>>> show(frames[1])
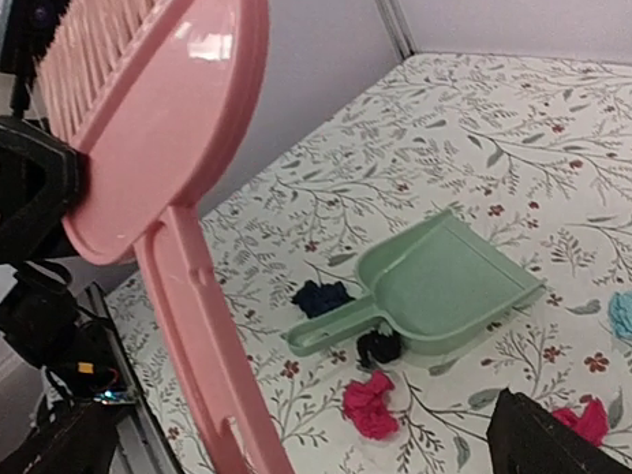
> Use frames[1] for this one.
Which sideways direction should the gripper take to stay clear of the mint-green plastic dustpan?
left
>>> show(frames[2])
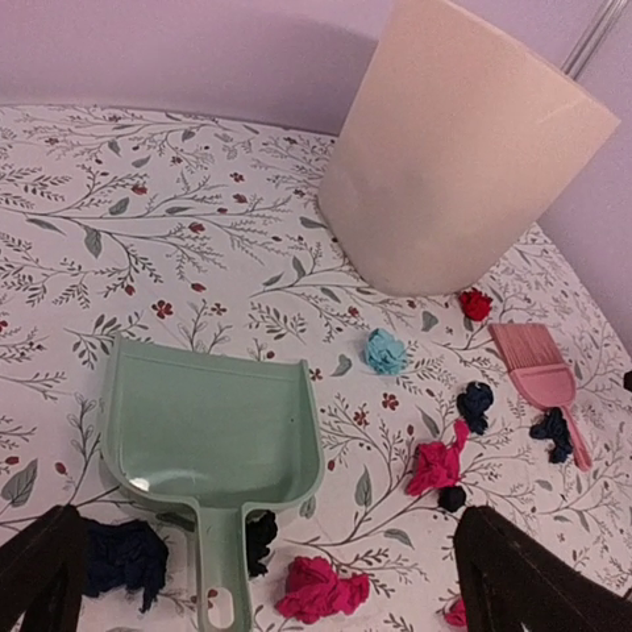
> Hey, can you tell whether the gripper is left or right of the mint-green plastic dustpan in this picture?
right
